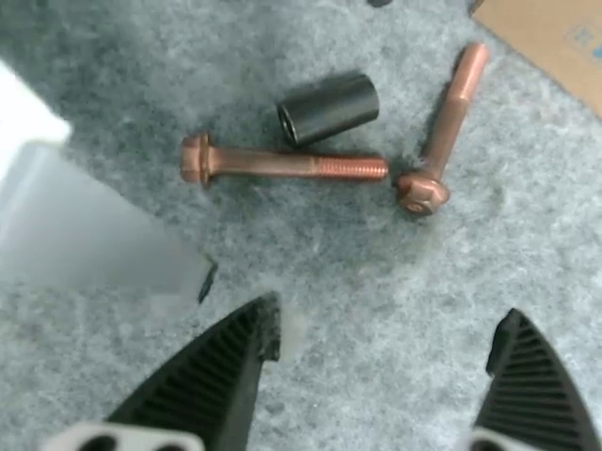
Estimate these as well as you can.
Let me know whether the black sleeve near 330,108 is farther from the camera than 22 centimeters.
nope

Say the depth of pixel 21,378. In centimeters, please. Number only.
14.0

Give me the depth of pixel 176,294. In centimeters, please. Number only.
14.9

How far from the camera would you say pixel 517,285 is in centimeters? Number only.
16.6

Find the distance between pixel 483,174 and the camera. In centimeters, please. Number only.
17.1

Give me the depth of pixel 11,357. In centimeters, please. Number only.
14.0

How far is pixel 135,168 from me, looking through this camera in centimeters? Number only.
15.2

Along the viewing direction, how far away is pixel 417,208 in centimeters? Number only.
15.6

